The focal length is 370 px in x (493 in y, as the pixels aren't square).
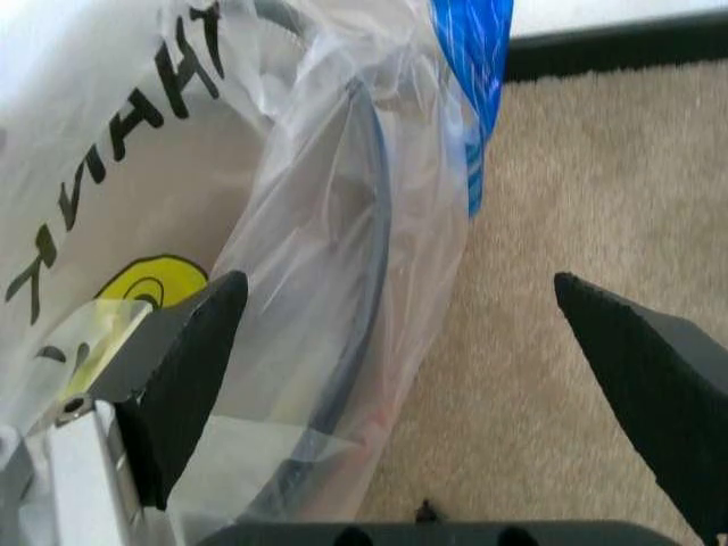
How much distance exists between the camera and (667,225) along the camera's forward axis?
15.12 inches

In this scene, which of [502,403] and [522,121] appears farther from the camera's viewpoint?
[522,121]

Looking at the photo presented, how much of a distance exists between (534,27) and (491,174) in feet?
0.44

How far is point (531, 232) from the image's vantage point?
0.41 m

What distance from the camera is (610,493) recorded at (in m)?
0.32

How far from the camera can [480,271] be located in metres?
0.41

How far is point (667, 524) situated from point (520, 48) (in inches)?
15.50

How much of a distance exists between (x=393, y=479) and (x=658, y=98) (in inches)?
17.74

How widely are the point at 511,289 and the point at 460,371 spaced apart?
0.09 metres

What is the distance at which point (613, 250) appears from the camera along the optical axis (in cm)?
38.7

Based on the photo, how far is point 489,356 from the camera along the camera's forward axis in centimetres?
37.5

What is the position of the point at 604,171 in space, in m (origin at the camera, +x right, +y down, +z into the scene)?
(0.280, -0.090, 0.417)

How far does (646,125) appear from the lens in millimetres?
424

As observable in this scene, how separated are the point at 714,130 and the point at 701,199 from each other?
73 mm

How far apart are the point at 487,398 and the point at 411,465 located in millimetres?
89

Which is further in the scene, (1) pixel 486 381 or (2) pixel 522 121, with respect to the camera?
(2) pixel 522 121

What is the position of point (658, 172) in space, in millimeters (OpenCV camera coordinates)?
(331, -87, 404)

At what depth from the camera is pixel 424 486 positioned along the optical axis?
34.6cm

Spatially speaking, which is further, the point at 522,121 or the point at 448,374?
the point at 522,121

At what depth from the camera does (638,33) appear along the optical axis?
41.8cm

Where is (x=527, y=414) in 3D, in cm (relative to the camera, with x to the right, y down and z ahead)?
(16.0, 9.9, 35.0)
